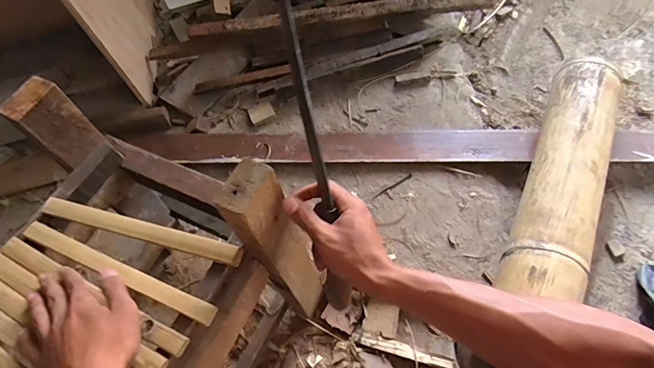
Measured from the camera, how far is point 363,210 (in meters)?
0.430

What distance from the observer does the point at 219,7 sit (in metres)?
1.109

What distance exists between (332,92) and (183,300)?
66.9 cm

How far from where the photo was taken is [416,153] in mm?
866

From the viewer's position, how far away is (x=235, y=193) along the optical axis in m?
0.385

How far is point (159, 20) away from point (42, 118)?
81.9cm

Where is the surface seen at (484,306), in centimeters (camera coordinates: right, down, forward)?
(14.8, 11.5, 38.2)

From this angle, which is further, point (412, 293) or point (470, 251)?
point (470, 251)

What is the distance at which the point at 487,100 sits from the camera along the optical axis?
0.952 m

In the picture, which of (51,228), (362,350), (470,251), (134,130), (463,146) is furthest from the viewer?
(134,130)

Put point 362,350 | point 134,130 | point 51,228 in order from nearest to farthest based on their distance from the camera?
point 51,228, point 362,350, point 134,130

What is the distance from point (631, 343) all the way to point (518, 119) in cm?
67.7

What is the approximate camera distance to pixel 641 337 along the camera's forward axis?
338mm

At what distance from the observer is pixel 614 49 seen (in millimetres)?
1038

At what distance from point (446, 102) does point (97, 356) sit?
0.826 metres

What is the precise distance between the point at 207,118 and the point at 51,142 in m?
0.504

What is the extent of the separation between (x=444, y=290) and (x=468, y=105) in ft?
2.118

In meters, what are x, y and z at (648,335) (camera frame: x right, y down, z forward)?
(0.270, 0.127, 0.341)

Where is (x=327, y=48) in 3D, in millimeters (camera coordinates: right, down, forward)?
(2, -360, 1072)

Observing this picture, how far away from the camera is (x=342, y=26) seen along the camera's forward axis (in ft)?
3.382

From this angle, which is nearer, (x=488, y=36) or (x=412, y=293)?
(x=412, y=293)

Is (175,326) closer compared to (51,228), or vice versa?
(175,326)

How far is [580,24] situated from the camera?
3.500 ft
